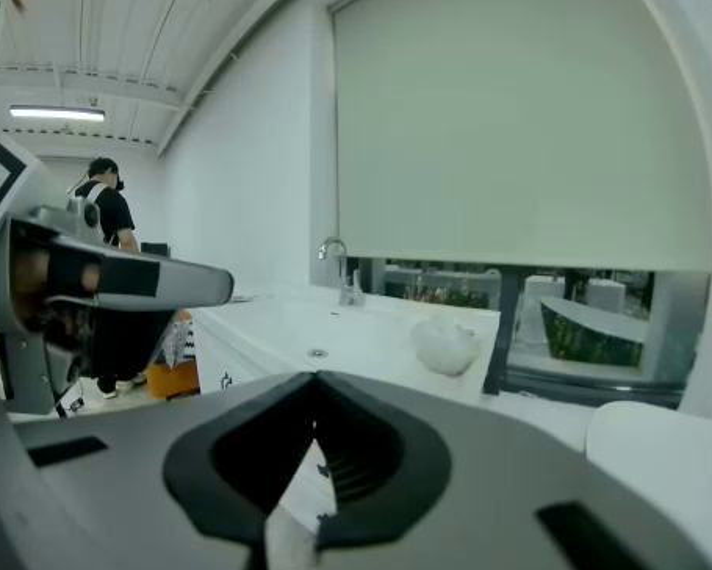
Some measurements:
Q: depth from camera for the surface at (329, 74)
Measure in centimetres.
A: around 98.7 cm
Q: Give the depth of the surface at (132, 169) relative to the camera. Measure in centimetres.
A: around 260.9 cm
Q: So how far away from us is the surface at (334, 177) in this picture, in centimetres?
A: around 111.8 cm
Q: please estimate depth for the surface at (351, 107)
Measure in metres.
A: around 0.991 m
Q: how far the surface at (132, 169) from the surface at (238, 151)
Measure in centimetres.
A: around 340.4 cm
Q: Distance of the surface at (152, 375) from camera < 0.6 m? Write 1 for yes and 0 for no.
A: 0
